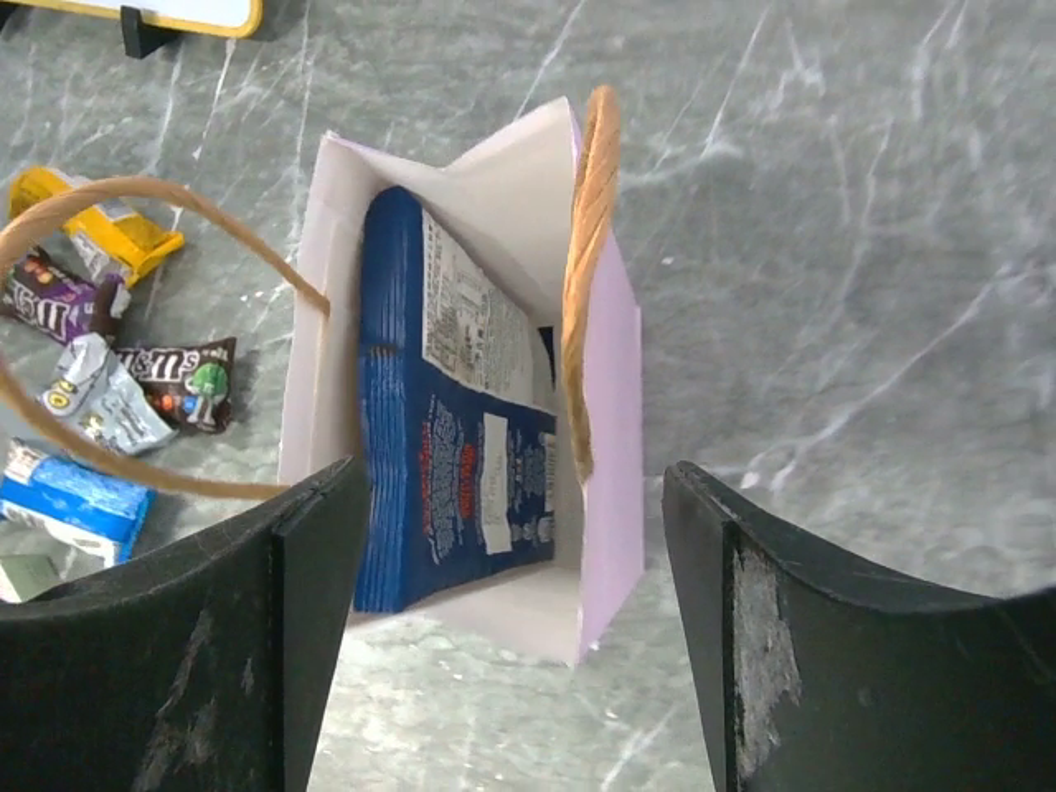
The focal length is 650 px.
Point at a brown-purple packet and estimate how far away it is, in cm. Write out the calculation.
Pixel: (185, 380)
Endpoints: (175, 347), (183, 428)
Apparent size = sqrt((183 - 175)^2 + (428 - 347)^2) = 81 px
Physical size ≈ 5.2 cm
Distance from the camera = focal length * physical size / apparent size = 650 * 5.2 / 81 = 41.7 cm
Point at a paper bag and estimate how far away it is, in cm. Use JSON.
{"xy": [500, 198], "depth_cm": 21.6}
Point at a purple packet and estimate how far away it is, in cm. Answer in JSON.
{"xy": [45, 296], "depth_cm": 41.2}
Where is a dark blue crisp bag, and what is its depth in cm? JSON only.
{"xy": [456, 363], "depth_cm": 24.1}
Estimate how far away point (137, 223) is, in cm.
42.3
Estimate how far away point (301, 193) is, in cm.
43.0
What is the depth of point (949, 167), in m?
0.36
